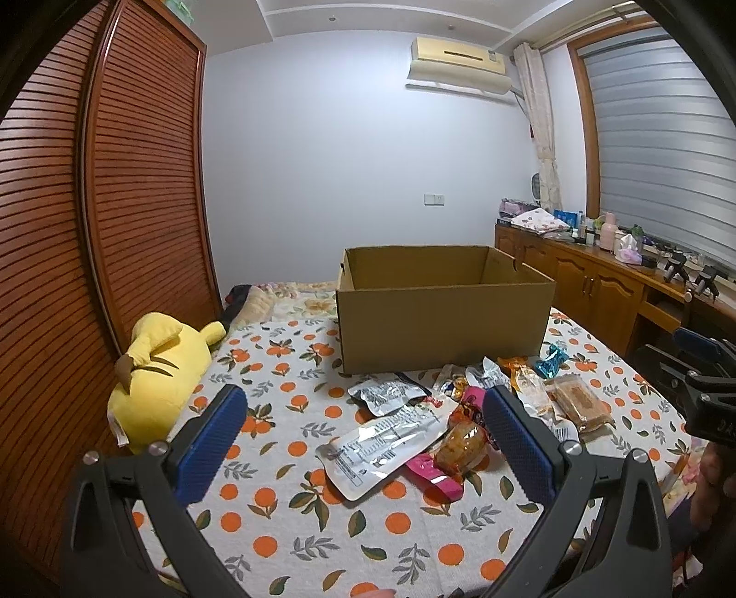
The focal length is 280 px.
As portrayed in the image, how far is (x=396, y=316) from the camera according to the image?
335 mm

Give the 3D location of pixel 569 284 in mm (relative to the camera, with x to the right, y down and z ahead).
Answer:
(1246, -122, 1393)

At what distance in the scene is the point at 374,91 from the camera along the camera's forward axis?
1729mm

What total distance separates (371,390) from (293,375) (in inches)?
4.82

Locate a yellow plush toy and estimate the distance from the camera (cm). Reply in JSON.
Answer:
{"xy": [156, 368], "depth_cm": 45.1}

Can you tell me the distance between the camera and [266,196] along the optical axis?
6.458ft

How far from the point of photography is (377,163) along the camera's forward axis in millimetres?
1969

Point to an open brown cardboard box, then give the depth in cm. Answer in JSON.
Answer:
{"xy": [441, 322], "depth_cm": 34.1}

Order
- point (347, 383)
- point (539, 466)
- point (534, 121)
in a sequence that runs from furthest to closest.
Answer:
point (534, 121)
point (347, 383)
point (539, 466)

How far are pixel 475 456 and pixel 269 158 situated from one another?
2.225 meters

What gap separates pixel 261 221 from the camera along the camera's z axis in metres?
2.040

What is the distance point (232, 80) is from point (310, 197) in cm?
127.4

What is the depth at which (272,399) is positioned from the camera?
12.78 inches

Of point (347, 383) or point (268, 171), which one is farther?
point (268, 171)

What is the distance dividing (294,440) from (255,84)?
242.2 centimetres

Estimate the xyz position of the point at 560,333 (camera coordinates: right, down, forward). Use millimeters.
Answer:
(359, 52, 430)

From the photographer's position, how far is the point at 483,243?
2.299m

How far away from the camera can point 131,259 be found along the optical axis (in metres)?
0.619

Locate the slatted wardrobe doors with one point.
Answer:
(92, 229)

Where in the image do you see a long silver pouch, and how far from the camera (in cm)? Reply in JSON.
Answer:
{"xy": [381, 441], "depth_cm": 24.4}

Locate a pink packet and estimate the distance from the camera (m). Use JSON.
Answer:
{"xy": [435, 474], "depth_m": 0.207}

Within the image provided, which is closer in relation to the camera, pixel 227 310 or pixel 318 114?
pixel 227 310
